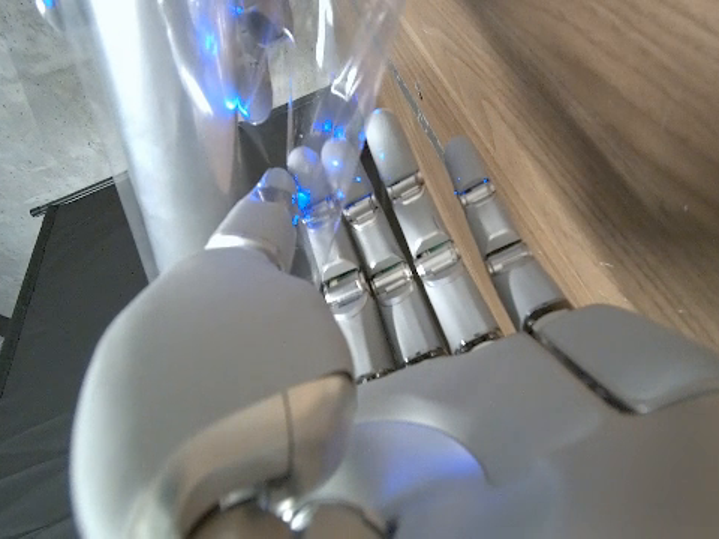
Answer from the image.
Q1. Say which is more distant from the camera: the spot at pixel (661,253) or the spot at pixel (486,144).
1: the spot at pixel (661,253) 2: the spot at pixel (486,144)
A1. 2: the spot at pixel (486,144)

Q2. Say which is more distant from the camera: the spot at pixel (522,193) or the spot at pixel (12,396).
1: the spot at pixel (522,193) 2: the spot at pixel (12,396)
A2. 2: the spot at pixel (12,396)

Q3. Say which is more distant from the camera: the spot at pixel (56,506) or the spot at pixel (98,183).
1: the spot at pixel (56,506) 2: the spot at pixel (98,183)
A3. 2: the spot at pixel (98,183)

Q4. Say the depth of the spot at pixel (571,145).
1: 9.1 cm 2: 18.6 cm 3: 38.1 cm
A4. 2: 18.6 cm

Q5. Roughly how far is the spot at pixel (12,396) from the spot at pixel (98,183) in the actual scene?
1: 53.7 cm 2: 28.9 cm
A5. 1: 53.7 cm

